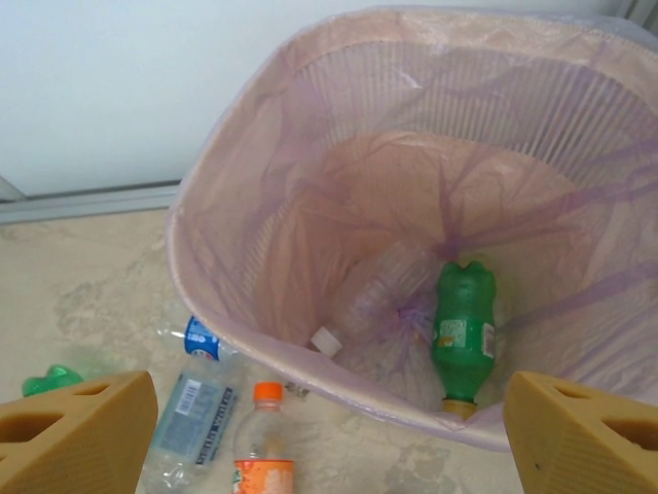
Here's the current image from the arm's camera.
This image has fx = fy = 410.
* **the bin at pixel (205, 166)/the surface at (27, 298) farther from lens:** The surface at (27, 298).
* **the surface at (400, 127) distance from viewpoint:** 353 mm.
* **the green bottle at pixel (463, 329) camera distance:** 395 mm.
